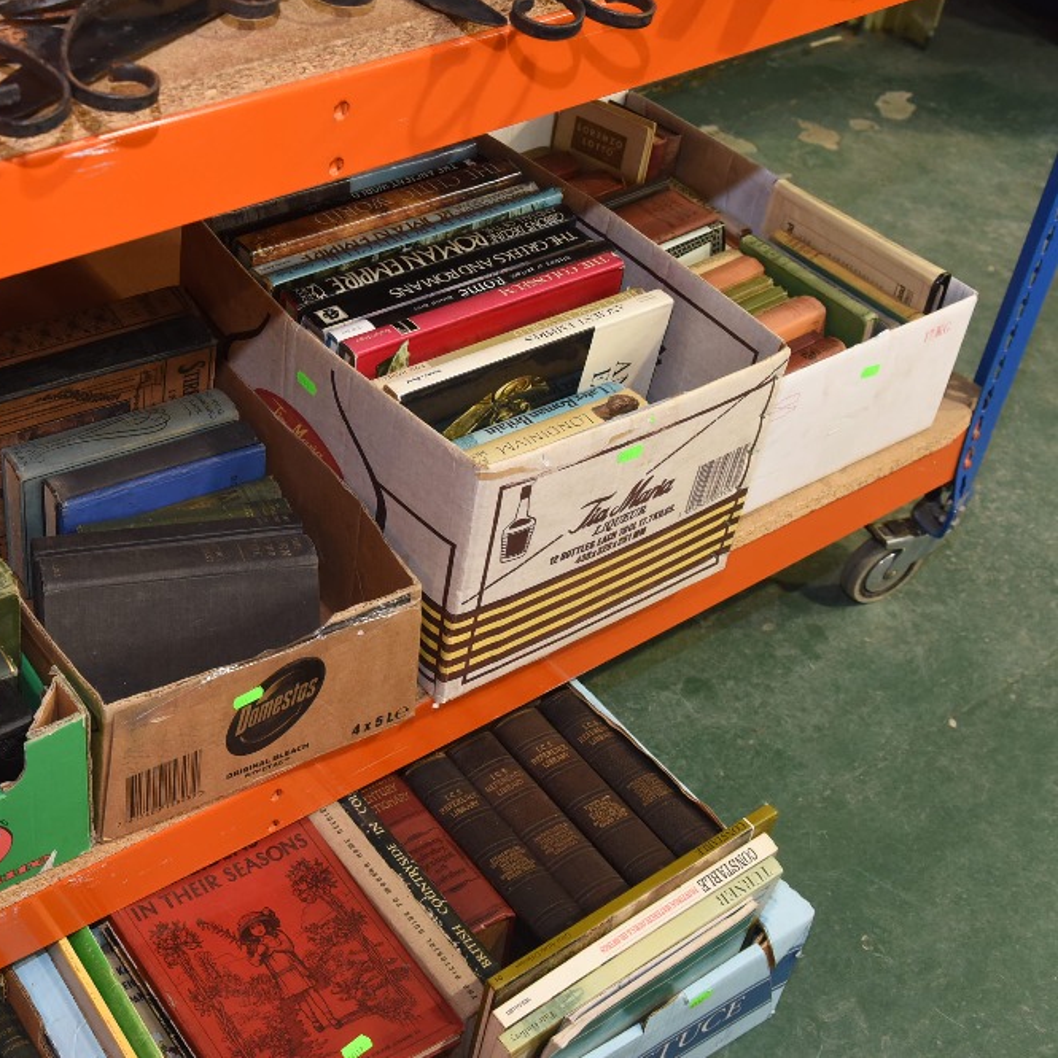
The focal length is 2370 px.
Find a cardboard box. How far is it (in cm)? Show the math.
Pixel: (570, 486)
Edges: (236, 371), (737, 509)
Size in pixels = √((737 − 236)² + (509 − 371)²) = 520 px
True size ≈ 39.7 cm
Depth = focal length × true size / size in pixels = 2370 × 39.7 / 520 = 180.9 cm
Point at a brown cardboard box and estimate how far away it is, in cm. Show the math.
Pixel: (271, 686)
Edges: (108, 839), (379, 533)
Size in pixels = √((379 − 108)² + (839 − 533)²) = 409 px
True size ≈ 29.3 cm
Depth = focal length × true size / size in pixels = 2370 × 29.3 / 409 = 169.8 cm
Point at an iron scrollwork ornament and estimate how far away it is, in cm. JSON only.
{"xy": [132, 0], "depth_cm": 149.7}
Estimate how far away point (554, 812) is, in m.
1.968
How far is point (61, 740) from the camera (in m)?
1.578
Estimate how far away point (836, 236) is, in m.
2.234
